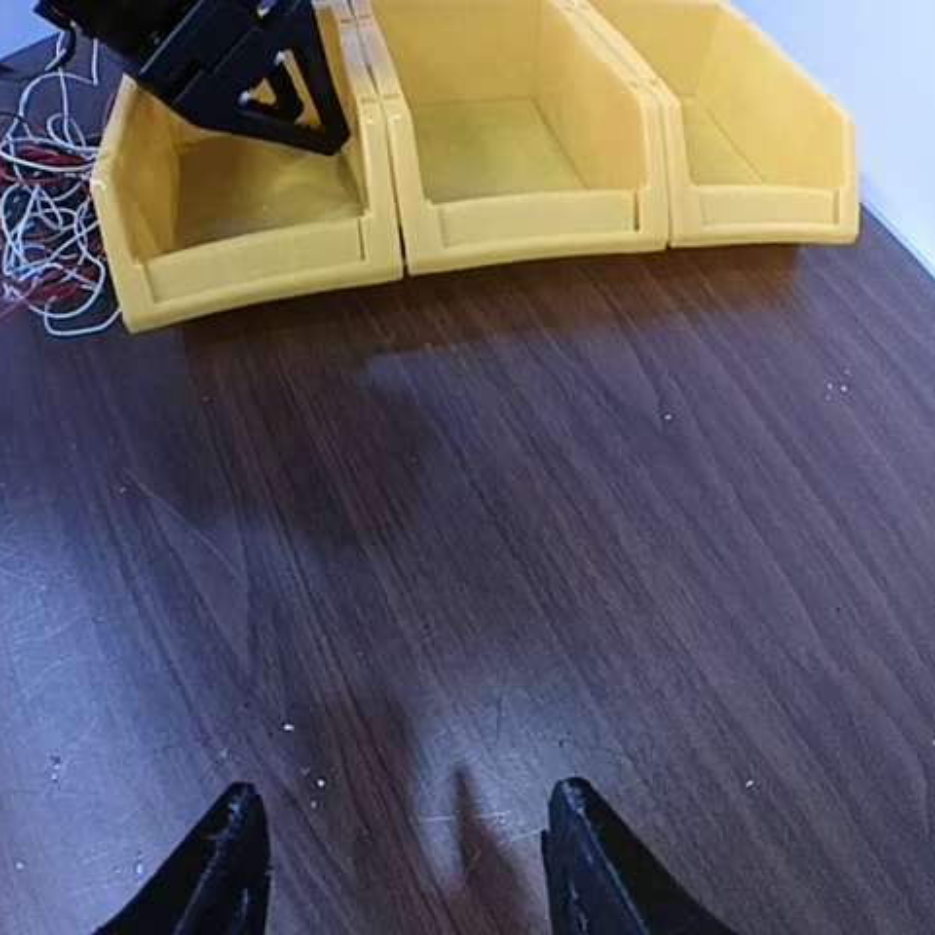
How far must the end effector move forward until its tips are level with the yellow divided tray at pixel <524, 131>? Measure in cm. -> 33.2
How far is the yellow divided tray at pixel <524, 131> displaced sideways from the gripper fingers? Measure in cm. Use signs: + is right. -> +7.1
Up or down in the image to point at the yellow divided tray at pixel <524, 131>? -> up
